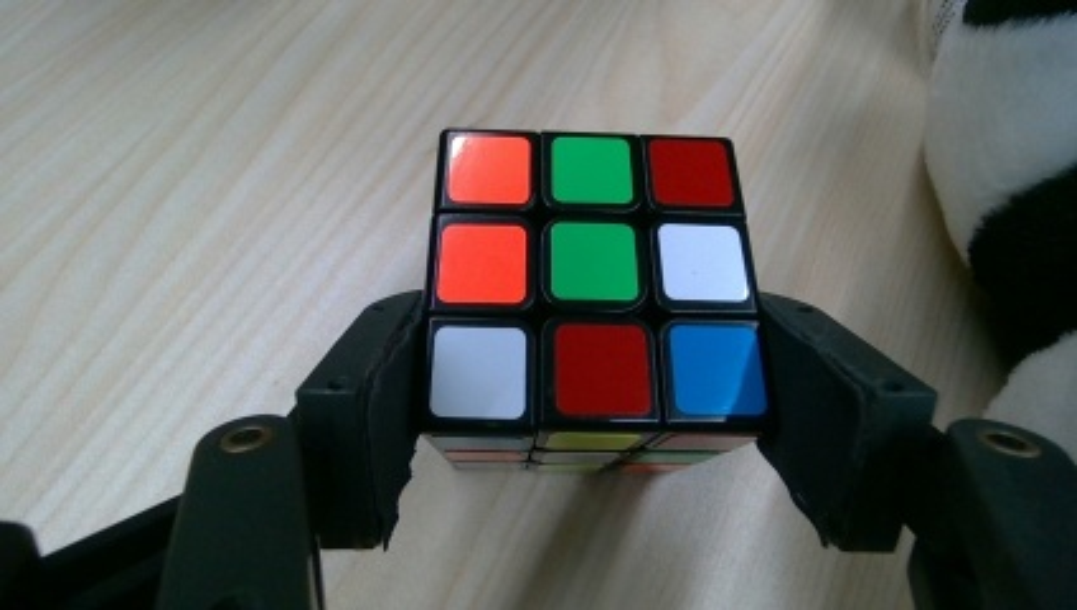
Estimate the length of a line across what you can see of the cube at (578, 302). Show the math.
Actual span ≈ 5.3 cm
Edge pixels: (428, 298), (755, 307)
Apparent span = √((755 − 428)² + (307 − 298)²) = 327 px
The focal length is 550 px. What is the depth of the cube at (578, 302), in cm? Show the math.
Depth = focal length × actual span / apparent span = 550 × 5.3 / 327 = 8.9 cm
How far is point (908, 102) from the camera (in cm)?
18.7
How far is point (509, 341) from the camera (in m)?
0.09
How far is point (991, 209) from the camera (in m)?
0.12
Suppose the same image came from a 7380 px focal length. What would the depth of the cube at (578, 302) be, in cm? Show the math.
Depth = focal length × actual span / apparent span = 7380 × 5.3 / 327 = 119.6 cm
